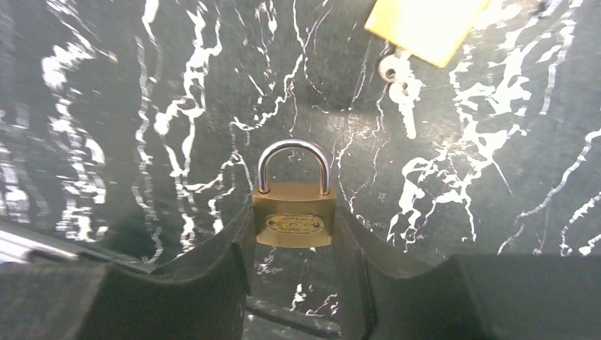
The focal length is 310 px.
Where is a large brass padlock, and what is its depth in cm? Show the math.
Position in the image: (295, 205)
Opposite edges: (294, 139), (294, 247)
Size in pixels = 247 − 139 = 108 px
Actual size ≈ 5.1 cm
Distance = focal length × actual size / size in pixels = 310 × 5.1 / 108 = 14.6 cm
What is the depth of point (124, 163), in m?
0.299
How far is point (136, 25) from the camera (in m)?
0.233
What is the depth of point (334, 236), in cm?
12.8
